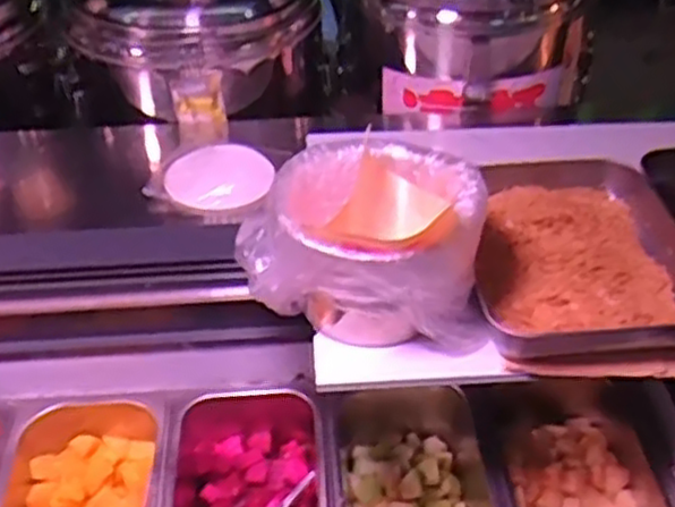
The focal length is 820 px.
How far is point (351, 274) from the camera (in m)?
0.643
